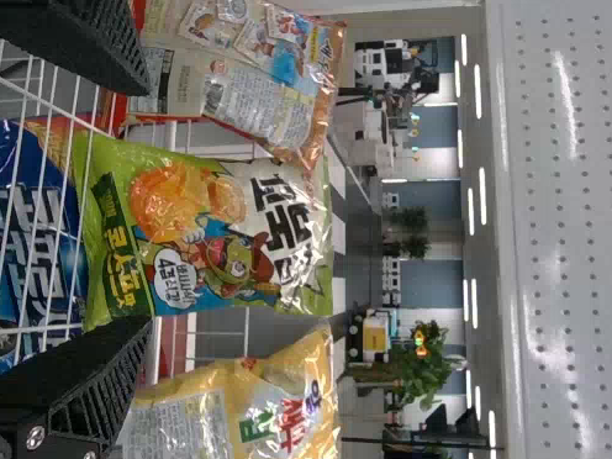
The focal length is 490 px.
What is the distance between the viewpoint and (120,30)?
129 mm

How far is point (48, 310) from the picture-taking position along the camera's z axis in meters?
0.395

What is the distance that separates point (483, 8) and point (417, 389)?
7357mm

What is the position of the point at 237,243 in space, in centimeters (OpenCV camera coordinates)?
(-5.8, 1.2, 42.7)

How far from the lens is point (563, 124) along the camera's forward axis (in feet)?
1.465

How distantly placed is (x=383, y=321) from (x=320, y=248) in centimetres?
709.1

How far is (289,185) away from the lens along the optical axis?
0.469m

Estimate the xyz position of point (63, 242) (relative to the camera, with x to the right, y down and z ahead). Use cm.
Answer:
(-20.2, 1.0, 42.0)

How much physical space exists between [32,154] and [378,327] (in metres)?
7.235

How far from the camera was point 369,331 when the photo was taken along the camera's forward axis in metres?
7.358

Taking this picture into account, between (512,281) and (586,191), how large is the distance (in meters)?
0.110

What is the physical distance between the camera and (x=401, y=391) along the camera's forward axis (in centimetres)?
722.8

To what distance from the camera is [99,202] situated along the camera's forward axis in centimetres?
40.1

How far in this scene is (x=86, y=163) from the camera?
406 millimetres

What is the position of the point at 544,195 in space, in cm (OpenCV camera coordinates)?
(22.5, -3.2, 44.2)

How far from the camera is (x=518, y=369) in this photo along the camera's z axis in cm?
42.8

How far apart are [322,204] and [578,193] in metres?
0.243

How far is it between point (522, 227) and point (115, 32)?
0.407 meters
